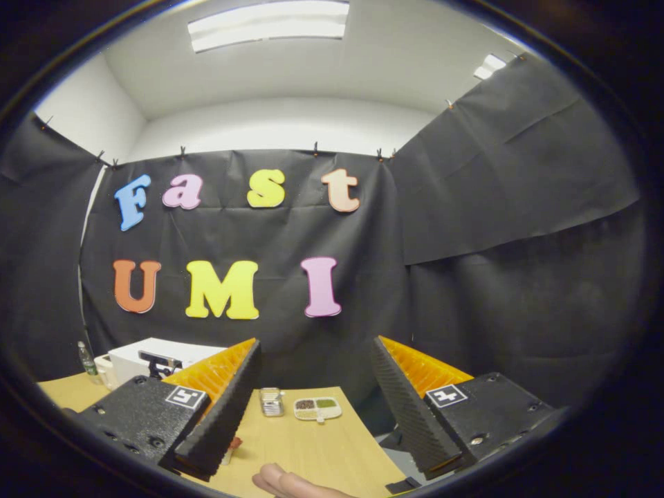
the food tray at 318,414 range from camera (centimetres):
55
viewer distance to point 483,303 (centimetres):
60
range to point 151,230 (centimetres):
84
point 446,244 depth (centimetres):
79
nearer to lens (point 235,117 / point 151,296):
point 151,296
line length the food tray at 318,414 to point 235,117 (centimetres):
208
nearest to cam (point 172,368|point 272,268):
point 172,368
